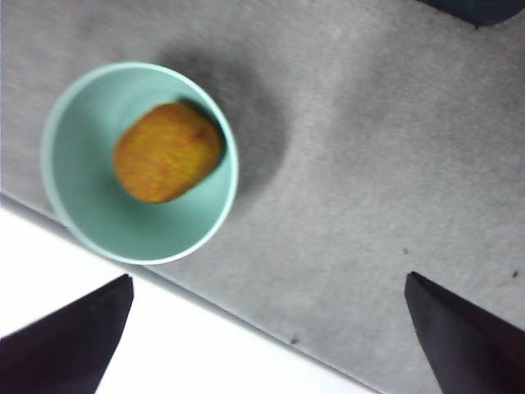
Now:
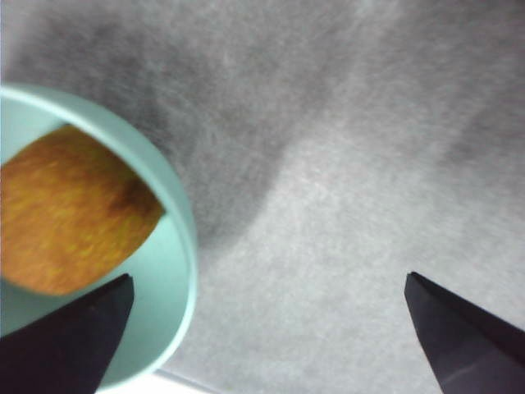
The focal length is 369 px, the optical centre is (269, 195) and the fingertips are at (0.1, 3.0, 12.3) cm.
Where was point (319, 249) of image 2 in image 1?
[322, 193]
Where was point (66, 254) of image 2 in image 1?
[165, 166]
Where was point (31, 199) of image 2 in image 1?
[152, 131]
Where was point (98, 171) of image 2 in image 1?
[187, 118]
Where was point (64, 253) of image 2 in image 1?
[164, 165]
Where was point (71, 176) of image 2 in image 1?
[174, 118]
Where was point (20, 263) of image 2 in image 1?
[139, 173]
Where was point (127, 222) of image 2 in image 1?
[200, 147]
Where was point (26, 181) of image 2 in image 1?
[150, 122]
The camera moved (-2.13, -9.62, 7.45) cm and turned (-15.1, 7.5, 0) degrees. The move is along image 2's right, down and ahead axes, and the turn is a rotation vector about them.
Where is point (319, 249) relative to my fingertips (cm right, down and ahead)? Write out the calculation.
In image 1: (322, 193)
Lens distortion: small
Corrected for the turn = (322, 193) rotated by (15.1, -7.5, 0) degrees = (274, 94)
Disparity in y = 94 - 249 = -155 px
Pixels from centre = 94 - 195 = -101 px
Depth = (focal length * move down - pixels from centre * move ahead) / disparity = (369 * (-9.62) - (-101) * 7.45) / (-155) = (-3549.78 - (-752.45)) / (-155) = -2797.33 / (-155) = 18.0 cm
Right of the camera = (x - centre x) * depth / focal length = (319 - 269) * 18.0 / 369 = 2.4 cm
Down from the camera = (y - centre y) * depth / focal length = (249 - 195) * 18.0 / 369 = 2.6 cm
From the fingertips = (right, down, depth) - fingertips = (2.4, 2.6, 18.0) - (0.1, 3.0, 12.3) = (2.3, -0.4, 5.7) cm
Between the fingers? no
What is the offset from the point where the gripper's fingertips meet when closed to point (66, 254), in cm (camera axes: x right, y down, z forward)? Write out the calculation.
In image 1: (165, 166)
Lens distortion: small
Corrected for the turn = (165, 166) rotated by (15.1, -7.5, 0) degrees = (102, 59)
Disparity in y = 59 - 254 = -195 px
Pixels from centre = 59 - 195 = -136 px
Depth = (focal length * move down - pixels from centre * move ahead) / disparity = (369 * (-9.62) - (-136) * 7.45) / (-195) = (-3549.78 - (-1013.2)) / (-195) = -2536.58 / (-195) = 13.0 cm
Right of the camera = (x - centre x) * depth / focal length = (66 - 269) * 13.0 / 369 = -7.2 cm
Down from the camera = (y - centre y) * depth / focal length = (254 - 195) * 13.0 / 369 = 2.1 cm
From the fingertips = (right, down, depth) - fingertips = (-7.2, 2.1, 13.0) - (0.1, 3.0, 12.3) = (-7.3, -0.9, 0.7) cm
Between the fingers? no
